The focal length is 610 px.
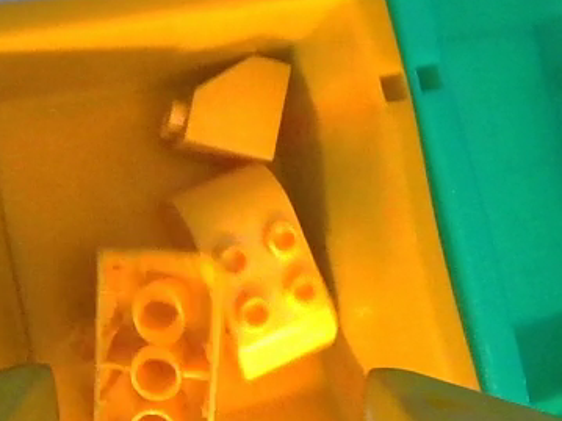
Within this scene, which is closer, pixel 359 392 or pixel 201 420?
pixel 201 420

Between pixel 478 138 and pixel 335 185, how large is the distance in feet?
0.30

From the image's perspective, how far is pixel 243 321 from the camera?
0.580 ft

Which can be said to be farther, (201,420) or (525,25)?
(525,25)

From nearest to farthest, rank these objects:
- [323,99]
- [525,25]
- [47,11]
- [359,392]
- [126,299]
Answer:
1. [47,11]
2. [126,299]
3. [323,99]
4. [359,392]
5. [525,25]

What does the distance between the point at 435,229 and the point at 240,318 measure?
0.06m

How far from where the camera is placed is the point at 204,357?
0.16 meters

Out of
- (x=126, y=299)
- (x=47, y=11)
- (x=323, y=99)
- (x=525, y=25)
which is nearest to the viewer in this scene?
(x=47, y=11)

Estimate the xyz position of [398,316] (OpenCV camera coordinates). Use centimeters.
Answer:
(3.1, 2.8, 17.1)

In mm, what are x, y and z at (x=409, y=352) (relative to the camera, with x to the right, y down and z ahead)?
(33, 38, 170)

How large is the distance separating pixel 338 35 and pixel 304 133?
4.0 centimetres

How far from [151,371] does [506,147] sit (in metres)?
0.17

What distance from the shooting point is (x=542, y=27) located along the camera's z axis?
0.25 metres

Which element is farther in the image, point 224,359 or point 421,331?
point 224,359

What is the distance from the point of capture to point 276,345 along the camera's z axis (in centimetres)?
18.4

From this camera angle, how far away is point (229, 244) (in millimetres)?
178

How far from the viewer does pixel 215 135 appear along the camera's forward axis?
0.19 meters

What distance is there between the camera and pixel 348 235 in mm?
184

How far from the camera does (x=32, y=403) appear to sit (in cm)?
7.9

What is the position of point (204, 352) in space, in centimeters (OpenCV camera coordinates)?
(-2.0, 3.7, 15.9)

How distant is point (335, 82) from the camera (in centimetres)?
17.2

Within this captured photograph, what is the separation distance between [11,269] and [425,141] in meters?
0.13
